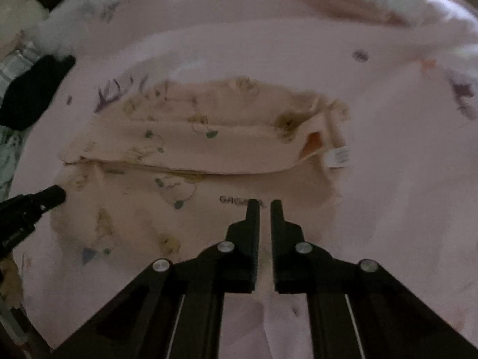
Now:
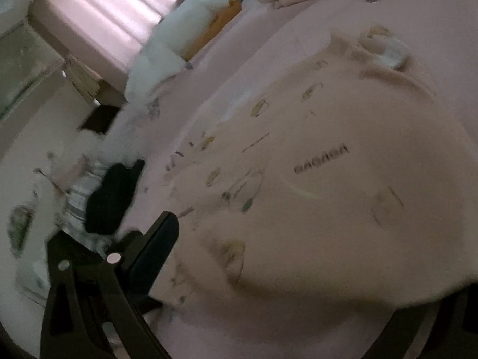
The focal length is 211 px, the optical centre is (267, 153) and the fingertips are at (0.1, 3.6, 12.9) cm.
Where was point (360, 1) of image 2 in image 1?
[349, 49]
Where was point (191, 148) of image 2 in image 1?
[131, 85]
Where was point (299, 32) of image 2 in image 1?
[280, 38]
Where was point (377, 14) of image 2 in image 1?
[351, 75]
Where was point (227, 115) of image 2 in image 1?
[175, 74]
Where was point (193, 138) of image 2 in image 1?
[135, 75]
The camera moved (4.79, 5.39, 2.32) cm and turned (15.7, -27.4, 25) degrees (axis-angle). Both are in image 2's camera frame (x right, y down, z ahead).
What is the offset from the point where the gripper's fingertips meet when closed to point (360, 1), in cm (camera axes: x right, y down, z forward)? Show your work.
Match in image 1: (349, 49)
Lens distortion: too large to triangulate
Depth by eye ≈ 19.8 cm
Right of the camera ≈ 11.9 cm
Down from the camera ≈ -19.3 cm
From the fingertips = (right, down, depth) − fingertips = (11.9, -19.3, 19.8) − (0.1, 3.6, 12.9) = (11.8, -22.9, 6.9) cm
Between the fingers? no
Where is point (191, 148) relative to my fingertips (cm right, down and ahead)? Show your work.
Match in image 1: (131, 85)
Lens distortion: too large to triangulate
Depth by eye ≈ 31.1 cm
Right of the camera ≈ -11.7 cm
Down from the camera ≈ -0.8 cm
From the fingertips = (right, down, depth) − fingertips = (-11.7, -0.8, 31.1) − (0.1, 3.6, 12.9) = (-11.8, -4.4, 18.2) cm
Between the fingers? no
